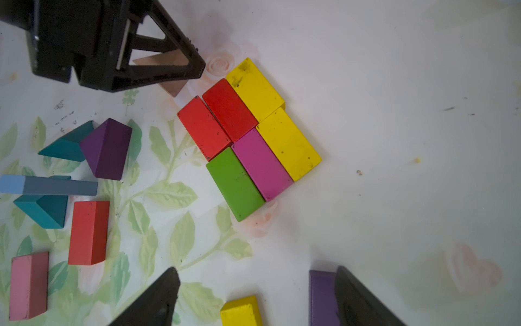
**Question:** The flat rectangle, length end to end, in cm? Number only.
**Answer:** 6.0

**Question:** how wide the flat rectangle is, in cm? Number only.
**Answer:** 2.9

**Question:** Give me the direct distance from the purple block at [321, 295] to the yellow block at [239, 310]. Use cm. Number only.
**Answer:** 6.8

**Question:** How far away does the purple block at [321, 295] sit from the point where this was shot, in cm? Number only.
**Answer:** 14.4

